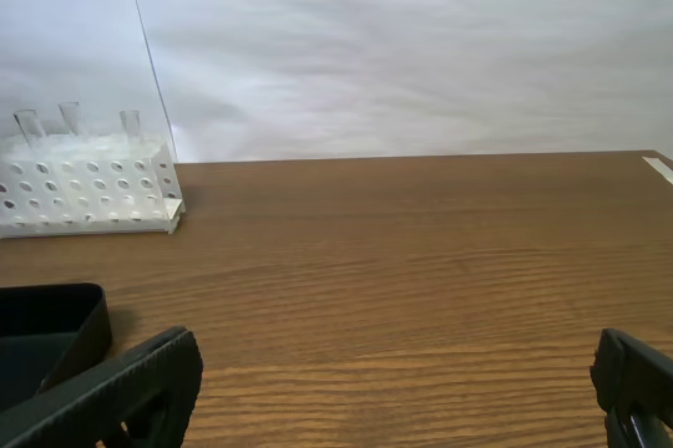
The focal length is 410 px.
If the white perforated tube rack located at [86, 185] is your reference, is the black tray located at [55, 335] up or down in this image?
Down.
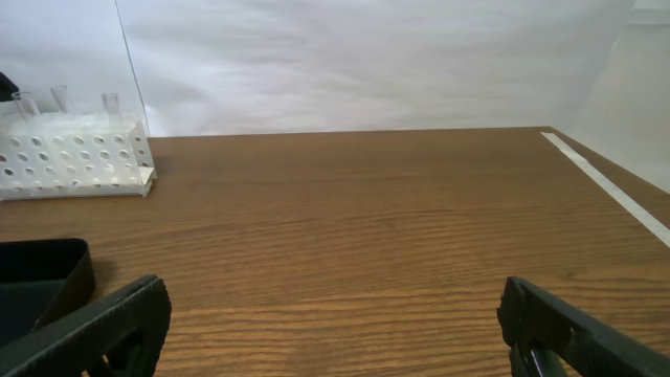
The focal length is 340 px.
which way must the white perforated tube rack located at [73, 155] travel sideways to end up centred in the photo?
Right.
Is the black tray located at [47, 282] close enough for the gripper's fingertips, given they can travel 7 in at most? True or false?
False.
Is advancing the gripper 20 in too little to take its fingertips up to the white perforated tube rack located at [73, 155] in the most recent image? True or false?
False.
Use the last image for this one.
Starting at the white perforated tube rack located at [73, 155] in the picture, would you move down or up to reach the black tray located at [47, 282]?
Down.
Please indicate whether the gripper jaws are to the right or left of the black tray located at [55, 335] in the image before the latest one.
Right.
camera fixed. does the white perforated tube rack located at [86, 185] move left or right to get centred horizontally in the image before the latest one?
Right.
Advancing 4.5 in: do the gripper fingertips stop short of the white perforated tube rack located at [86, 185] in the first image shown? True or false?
True.
